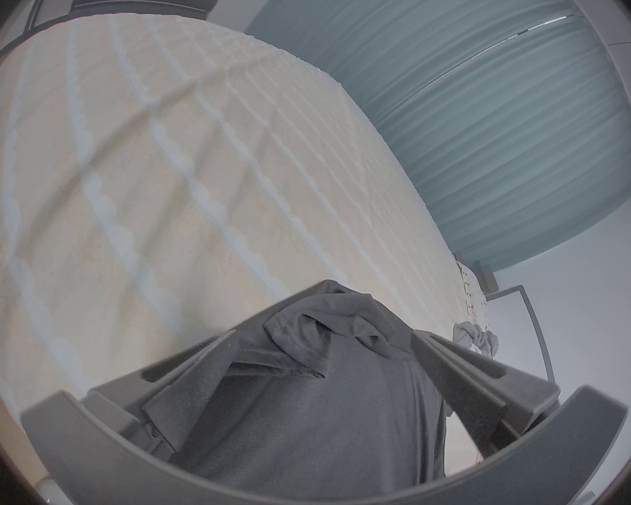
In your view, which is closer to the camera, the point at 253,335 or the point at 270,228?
the point at 253,335

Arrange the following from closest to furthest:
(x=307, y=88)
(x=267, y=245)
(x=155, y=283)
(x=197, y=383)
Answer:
(x=197, y=383), (x=155, y=283), (x=267, y=245), (x=307, y=88)

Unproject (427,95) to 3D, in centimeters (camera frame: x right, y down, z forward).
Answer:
(77.9, -109.2, 92.8)

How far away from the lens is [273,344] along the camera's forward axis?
13.5cm

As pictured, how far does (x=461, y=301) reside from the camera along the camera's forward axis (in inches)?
32.75

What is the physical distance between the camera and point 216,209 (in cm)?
15.1

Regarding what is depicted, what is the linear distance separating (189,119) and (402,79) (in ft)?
5.002

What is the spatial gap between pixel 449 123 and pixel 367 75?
698 millimetres

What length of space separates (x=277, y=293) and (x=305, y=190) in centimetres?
14.6

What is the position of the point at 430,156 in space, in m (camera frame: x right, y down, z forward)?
(0.862, -0.710, 1.163)

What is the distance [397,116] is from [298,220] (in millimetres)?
1447

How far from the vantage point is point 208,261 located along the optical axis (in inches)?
5.27

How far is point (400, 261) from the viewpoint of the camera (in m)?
0.384

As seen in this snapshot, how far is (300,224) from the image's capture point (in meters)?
0.219

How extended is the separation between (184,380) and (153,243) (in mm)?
101

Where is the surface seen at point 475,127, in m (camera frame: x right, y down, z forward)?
(1.119, -0.870, 0.889)

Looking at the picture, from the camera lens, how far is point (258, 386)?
116 mm

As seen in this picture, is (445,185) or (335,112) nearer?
(335,112)

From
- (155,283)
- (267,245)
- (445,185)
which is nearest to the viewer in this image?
(155,283)

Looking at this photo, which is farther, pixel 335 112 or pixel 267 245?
pixel 335 112

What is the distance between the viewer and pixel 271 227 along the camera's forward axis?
18.8 centimetres

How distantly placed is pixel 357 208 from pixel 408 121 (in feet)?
4.289

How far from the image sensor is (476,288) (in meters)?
1.004
